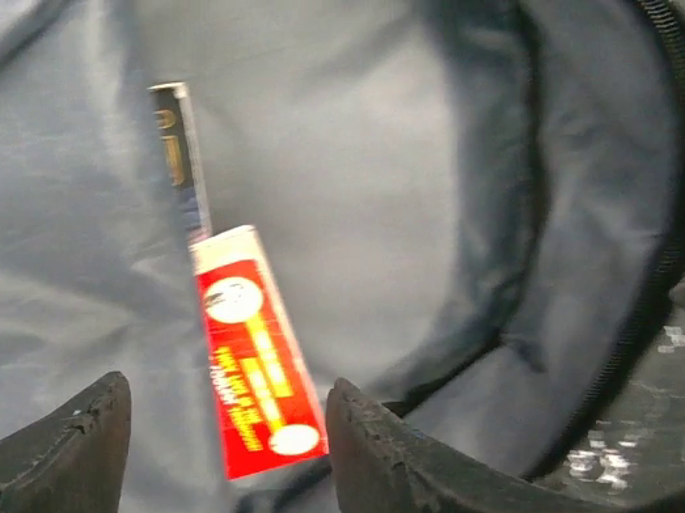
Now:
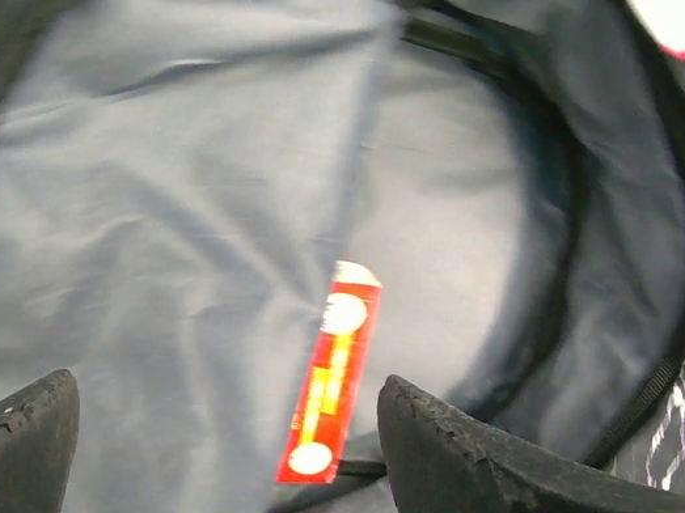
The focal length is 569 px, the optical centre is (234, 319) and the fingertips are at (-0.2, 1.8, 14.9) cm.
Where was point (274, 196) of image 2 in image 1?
[70, 230]
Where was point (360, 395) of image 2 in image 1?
[316, 365]
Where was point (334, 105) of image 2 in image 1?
[80, 96]
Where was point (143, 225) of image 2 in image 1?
out of view
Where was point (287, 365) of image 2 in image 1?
[183, 388]
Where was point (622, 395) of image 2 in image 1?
[630, 281]
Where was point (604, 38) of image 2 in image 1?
out of view
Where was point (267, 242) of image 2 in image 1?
[89, 280]
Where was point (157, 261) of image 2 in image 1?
out of view
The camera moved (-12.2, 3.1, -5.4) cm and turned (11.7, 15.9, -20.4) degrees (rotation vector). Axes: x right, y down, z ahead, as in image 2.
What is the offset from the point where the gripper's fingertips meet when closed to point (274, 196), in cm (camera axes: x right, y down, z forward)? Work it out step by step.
Match in image 1: (70, 230)
Lens distortion: small
Without the rotation = (70, 230) rotated by (-11.7, -15.9, 20.4) degrees = (-85, 255)
Disparity in x = -85 − 274 = -359 px
Pixels from centre = -85 − 234 = -319 px
Depth = (focal length × move right − pixels from centre × move ahead) / disparity = (569 × (-12.2) − (-319) × (-5.4)) / (-359) = (-6941.8 − 1722.6) / (-359) = -8664.4 / (-359) = 24.1 cm
Right of the camera = (x − centre x) × depth / focal length = (274 − 234) × 24.1 / 569 = 1.7 cm
Down from the camera = (y − centre y) × depth / focal length = (196 − 319) × 24.1 / 569 = -5.2 cm
From the fingertips = (right, down, depth) − fingertips = (1.7, -5.2, 24.1) − (-0.2, 1.8, 14.9) = (1.9, -7.0, 9.2) cm
Between the fingers? no
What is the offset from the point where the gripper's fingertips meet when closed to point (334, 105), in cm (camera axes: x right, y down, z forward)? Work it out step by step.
Match in image 1: (80, 96)
Lens distortion: small
Without the rotation = (80, 96) rotated by (-11.7, -15.9, 20.4) degrees = (-13, 137)
Disparity in x = -13 − 334 = -347 px
Pixels from centre = -13 − 234 = -247 px
Depth = (focal length × move right − pixels from centre × move ahead) / disparity = (569 × (-12.2) − (-247) × (-5.4)) / (-347) = (-6941.8 − 1333.8) / (-347) = -8275.6 / (-347) = 23.8 cm
Right of the camera = (x − centre x) × depth / focal length = (334 − 234) × 23.8 / 569 = 4.2 cm
Down from the camera = (y − centre y) × depth / focal length = (105 − 319) × 23.8 / 569 = -9.0 cm
From the fingertips = (right, down, depth) − fingertips = (4.2, -9.0, 23.8) − (-0.2, 1.8, 14.9) = (4.4, -10.8, 8.9) cm
Between the fingers? no
